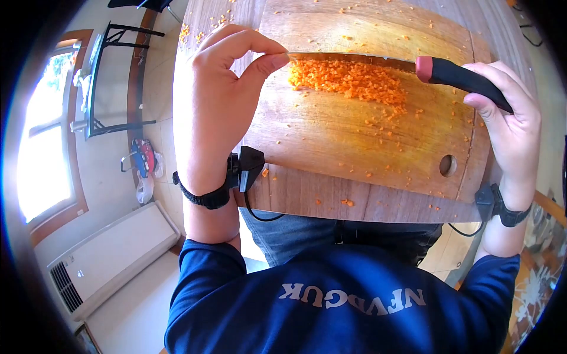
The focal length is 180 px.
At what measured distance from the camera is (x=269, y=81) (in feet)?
0.667

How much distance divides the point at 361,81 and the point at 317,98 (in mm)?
56

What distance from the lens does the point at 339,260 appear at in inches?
12.19

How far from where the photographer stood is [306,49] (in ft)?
0.598

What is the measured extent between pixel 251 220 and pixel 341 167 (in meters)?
0.331

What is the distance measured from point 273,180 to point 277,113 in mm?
97

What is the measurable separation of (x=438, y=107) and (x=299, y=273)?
1.039 ft

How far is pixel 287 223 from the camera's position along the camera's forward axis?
0.436 metres

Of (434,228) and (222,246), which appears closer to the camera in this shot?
(222,246)

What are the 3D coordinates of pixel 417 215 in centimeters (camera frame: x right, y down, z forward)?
(16.9, 5.8, 22.2)

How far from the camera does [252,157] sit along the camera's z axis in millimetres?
210

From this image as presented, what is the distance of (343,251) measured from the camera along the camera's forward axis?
0.341m

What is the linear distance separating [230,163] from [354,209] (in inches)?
6.89

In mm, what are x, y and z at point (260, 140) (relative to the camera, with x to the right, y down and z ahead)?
(-54, -47, 229)

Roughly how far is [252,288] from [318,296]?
0.096 metres

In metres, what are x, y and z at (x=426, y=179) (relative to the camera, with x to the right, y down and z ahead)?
(0.155, 0.005, 0.188)

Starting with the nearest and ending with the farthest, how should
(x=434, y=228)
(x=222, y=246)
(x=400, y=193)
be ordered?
(x=400, y=193) < (x=222, y=246) < (x=434, y=228)

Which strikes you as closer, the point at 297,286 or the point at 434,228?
the point at 297,286

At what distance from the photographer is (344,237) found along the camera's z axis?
384 millimetres

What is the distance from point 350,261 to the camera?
0.991 ft

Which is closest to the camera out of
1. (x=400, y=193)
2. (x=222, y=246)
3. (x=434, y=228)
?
(x=400, y=193)

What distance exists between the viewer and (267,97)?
210 mm
